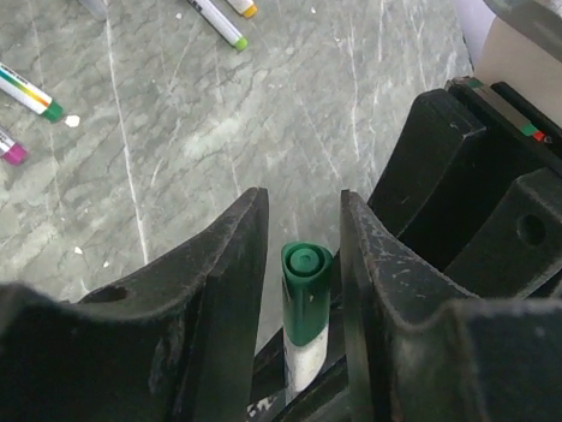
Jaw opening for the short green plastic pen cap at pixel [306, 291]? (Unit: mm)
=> 11 mm
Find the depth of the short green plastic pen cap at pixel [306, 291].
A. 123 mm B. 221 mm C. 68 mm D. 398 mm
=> A
